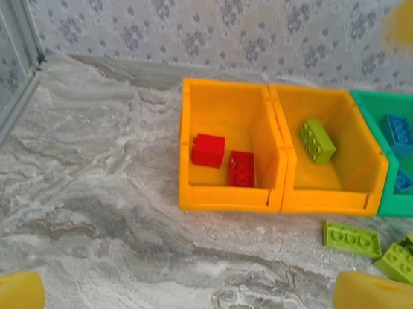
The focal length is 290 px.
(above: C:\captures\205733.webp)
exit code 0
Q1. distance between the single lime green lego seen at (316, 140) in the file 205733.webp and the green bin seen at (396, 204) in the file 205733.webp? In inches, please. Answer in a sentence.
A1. The Euclidean distance from the single lime green lego seen at (316, 140) in the file 205733.webp to the green bin seen at (396, 204) in the file 205733.webp measures 5.1 in.

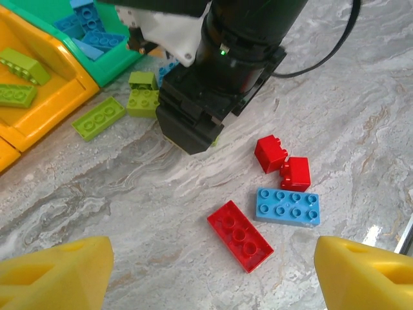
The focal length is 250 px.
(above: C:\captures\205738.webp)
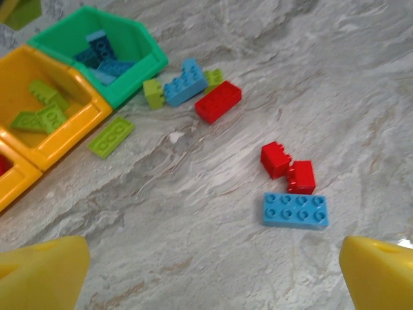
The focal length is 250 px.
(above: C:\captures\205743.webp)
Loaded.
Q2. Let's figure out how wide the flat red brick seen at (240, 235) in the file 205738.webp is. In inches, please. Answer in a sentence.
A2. To grasp the flat red brick seen at (240, 235) in the file 205738.webp, the gripper must open about 1.3 in.

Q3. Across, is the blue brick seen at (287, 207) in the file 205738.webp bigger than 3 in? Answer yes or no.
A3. No

